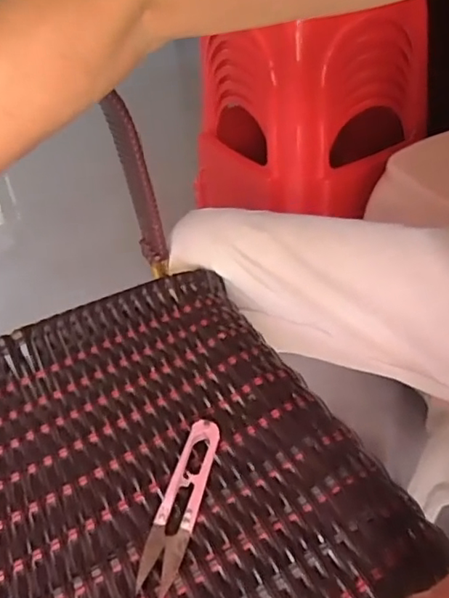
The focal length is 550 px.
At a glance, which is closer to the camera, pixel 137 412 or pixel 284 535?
pixel 284 535

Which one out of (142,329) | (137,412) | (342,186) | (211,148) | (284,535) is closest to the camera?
(284,535)

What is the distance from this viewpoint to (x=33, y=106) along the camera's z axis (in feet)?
0.793

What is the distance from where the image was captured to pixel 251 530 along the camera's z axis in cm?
33.1

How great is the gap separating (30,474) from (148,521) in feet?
0.284

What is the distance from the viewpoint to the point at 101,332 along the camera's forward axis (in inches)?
18.06

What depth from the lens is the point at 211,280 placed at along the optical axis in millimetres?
512

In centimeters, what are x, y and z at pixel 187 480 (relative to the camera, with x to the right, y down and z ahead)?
(-2.2, 10.8, 35.3)

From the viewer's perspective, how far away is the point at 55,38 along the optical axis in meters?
0.235

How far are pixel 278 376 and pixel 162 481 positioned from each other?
0.366 feet

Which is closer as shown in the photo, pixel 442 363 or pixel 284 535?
pixel 284 535

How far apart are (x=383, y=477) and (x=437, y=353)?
0.532ft

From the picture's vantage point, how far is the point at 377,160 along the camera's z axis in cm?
92.9

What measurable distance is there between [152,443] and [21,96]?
9.31 inches

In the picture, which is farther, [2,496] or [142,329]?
[142,329]

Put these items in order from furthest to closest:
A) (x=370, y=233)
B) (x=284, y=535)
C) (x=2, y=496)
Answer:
1. (x=370, y=233)
2. (x=2, y=496)
3. (x=284, y=535)

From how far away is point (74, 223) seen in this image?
1.218m

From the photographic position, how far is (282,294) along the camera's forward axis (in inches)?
20.13

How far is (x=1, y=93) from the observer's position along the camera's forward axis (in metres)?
0.232

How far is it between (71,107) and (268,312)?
1.042ft

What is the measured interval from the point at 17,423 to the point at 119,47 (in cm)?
26.6

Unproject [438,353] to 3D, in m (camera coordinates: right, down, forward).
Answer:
(0.183, 0.045, 0.471)

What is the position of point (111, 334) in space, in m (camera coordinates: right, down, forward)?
(-0.090, 0.027, 0.454)
